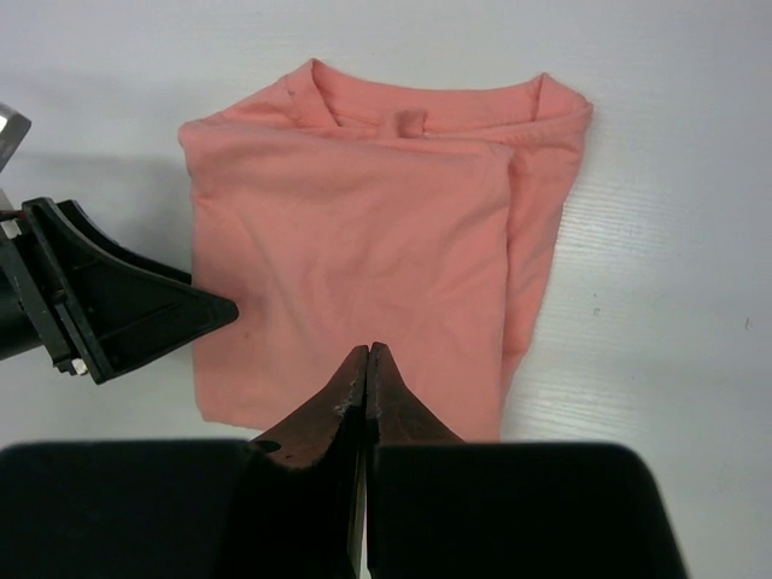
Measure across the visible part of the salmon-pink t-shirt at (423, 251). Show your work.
Actual size ≈ 24.3 cm
Opposite edges: (194, 239), (551, 259)
Size in the image = √((551 − 194)² + (259 − 239)²) = 358 px
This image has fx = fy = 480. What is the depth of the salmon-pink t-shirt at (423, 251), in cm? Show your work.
Depth = focal length × actual size ÷ size in the image = 480 × 24.3 ÷ 358 = 32.6 cm
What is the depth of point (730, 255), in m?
0.30
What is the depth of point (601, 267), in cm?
30.9
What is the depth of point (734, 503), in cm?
30.5
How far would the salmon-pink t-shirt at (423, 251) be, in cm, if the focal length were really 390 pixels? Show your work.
Depth = focal length × actual size ÷ size in the image = 390 × 24.3 ÷ 358 = 26.5 cm
